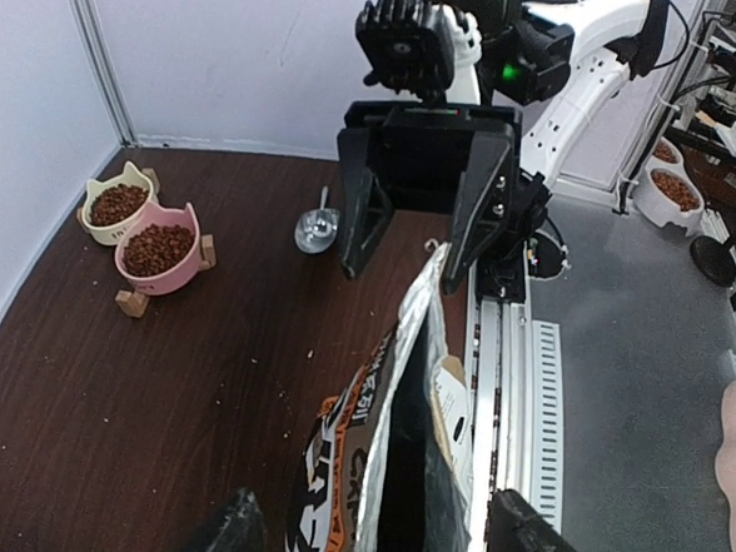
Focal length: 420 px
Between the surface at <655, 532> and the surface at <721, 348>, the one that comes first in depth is the surface at <655, 532>.
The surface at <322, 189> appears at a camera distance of 67cm.
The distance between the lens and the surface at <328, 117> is 72cm.
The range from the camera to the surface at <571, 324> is 53cm.
